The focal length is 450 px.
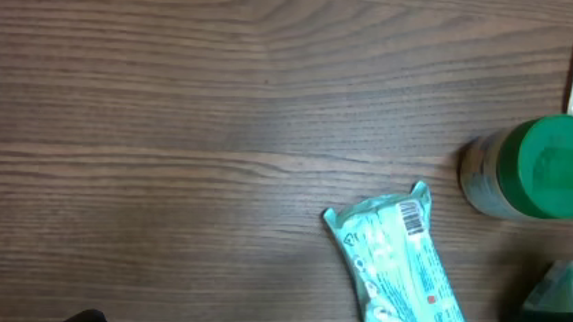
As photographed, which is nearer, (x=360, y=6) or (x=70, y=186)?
(x=70, y=186)

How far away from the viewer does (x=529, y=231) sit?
336mm

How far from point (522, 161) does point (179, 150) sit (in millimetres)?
230

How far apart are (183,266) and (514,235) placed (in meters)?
0.25

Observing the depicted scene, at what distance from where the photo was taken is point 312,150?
334 mm

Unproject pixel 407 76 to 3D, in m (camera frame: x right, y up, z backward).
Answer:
(0.095, 0.067, -0.345)

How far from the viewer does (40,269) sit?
315 mm

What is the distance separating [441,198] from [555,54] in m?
0.16

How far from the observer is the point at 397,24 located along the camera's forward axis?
349mm

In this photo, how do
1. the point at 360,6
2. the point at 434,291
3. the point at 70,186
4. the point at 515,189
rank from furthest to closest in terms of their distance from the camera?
the point at 360,6 > the point at 70,186 > the point at 434,291 > the point at 515,189

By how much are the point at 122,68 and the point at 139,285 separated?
0.497 ft

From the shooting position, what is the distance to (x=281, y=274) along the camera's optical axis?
1.058ft

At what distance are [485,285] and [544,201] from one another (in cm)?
10.6

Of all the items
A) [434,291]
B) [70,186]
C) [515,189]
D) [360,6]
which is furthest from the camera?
[360,6]

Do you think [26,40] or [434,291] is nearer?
[434,291]

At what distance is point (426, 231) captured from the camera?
1.006ft

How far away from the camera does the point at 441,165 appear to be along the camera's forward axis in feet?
1.11

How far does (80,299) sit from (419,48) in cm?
30.5

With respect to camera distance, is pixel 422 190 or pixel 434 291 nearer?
pixel 434 291

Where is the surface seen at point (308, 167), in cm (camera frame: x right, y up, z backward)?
(1.7, -0.5, -33.2)

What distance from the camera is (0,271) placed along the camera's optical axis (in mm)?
314

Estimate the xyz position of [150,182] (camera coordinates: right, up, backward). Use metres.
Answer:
(-0.093, -0.015, -0.325)

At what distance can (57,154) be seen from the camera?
0.32 metres
